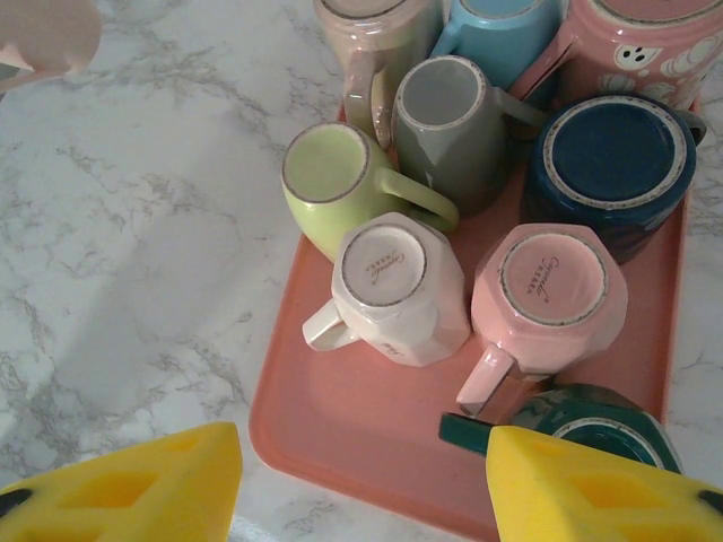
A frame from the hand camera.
- After a horizontal flip of the image, would the white mug at x=390, y=271 sit on the right side of the pink mug at x=548, y=288?
- yes
- If you slide a sheet of paper up over the printed photo from its bottom edge, which of the pink mug at x=548, y=288 or the grey mug at x=446, y=113 gets hidden first?
- the pink mug
- If the pink mug at x=548, y=288 drifted to the right in the image, would it gain clearance from the white mug at x=390, y=271?
- yes
- Would lifting the navy mug at x=616, y=153 straight up in the picture leave it on the left side of the image?
- no
